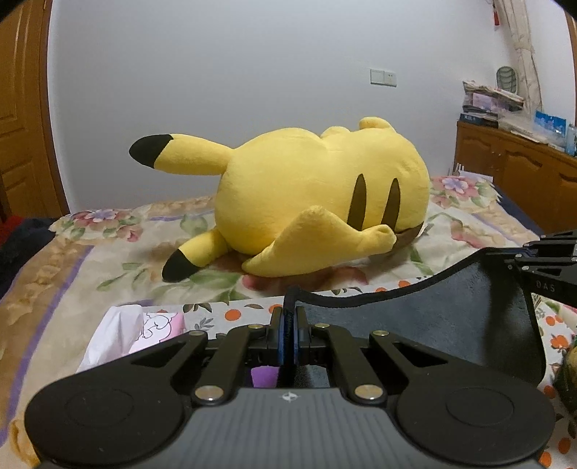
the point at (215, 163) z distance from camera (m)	0.397
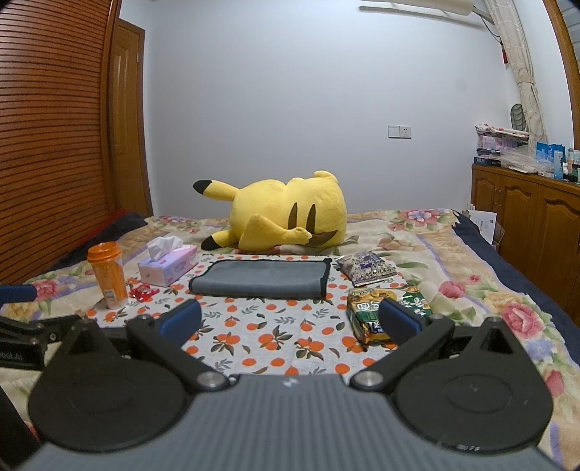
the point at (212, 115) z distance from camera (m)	1.820
